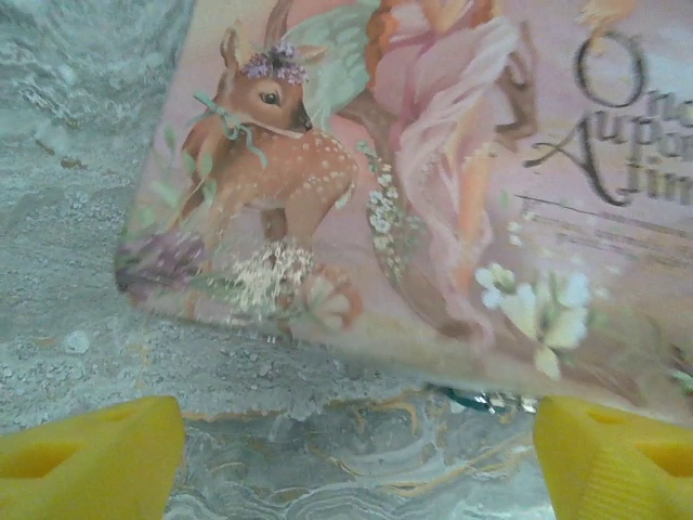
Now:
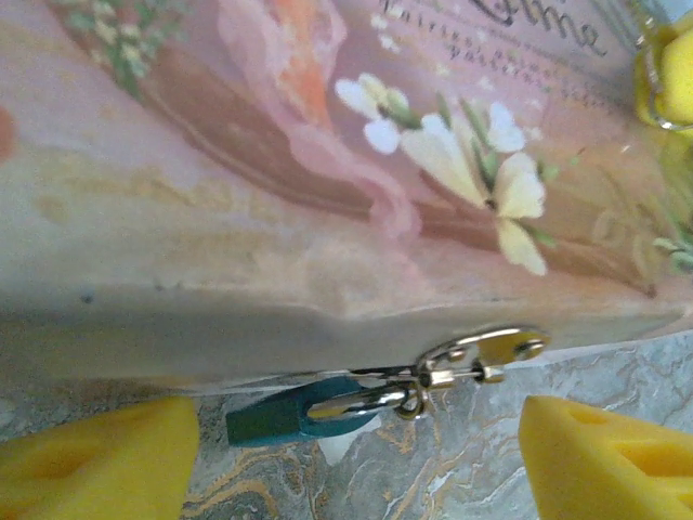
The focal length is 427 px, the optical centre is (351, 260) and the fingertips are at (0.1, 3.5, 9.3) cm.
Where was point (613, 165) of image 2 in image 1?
[667, 315]
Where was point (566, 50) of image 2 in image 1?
[680, 217]
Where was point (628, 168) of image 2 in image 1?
[682, 317]
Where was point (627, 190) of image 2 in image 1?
[667, 334]
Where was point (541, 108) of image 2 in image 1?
[619, 273]
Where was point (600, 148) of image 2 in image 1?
[662, 302]
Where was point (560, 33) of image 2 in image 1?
[682, 201]
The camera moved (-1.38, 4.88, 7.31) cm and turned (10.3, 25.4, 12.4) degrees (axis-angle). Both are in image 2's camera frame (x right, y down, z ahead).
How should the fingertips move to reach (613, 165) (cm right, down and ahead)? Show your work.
In image 1: (667, 315)
Lens distortion: small
With the camera's turn undone = (667, 315) rotated by (-10.3, -25.4, -12.4) degrees = (450, 338)
Shift in y = 338 - 165 = 173 px
Pixels from centre = 338 - 260 = 78 px
Depth = (focal length * move down - pixels from centre * move ahead) / shift = (427 * 4.88 - 78 * 7.31) / 173 = (2083.76 - 570.18) / 173 = 1513.58 / 173 = 8.7 cm
Right of the camera = (x - centre x) * depth / focal length = (613 - 351) * 8.7 / 427 = 5.3 cm
Down from the camera = (y - centre y) * depth / focal length = (165 - 260) * 8.7 / 427 = -1.9 cm
Offset = (right, down, depth) - fingertips = (5.3, -1.9, 8.7) - (0.1, 3.5, 9.3) = (5.2, -5.4, -0.6) cm
Is that point where the fingertips would close? no
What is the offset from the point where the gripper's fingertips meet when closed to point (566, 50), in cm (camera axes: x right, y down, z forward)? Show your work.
In image 1: (680, 217)
Lens distortion: small
With the camera's turn undone = (680, 217) rotated by (-10.3, -25.4, -12.4) degrees = (437, 257)
Shift in y = 257 - 50 = 207 px
Pixels from centre = 257 - 260 = -3 px
Depth = (focal length * move down - pixels from centre * move ahead) / shift = (427 * 4.88 - (-3) * 7.31) / 207 = (2083.76 - (-21.93)) / 207 = 2105.69 / 207 = 10.2 cm
Right of the camera ~ 5.3 cm
Down from the camera ~ -5.2 cm
Offset = (right, down, depth) - fingertips = (5.3, -5.2, 10.2) - (0.1, 3.5, 9.3) = (5.2, -8.7, 0.9) cm
Is that point where the fingertips would close? no
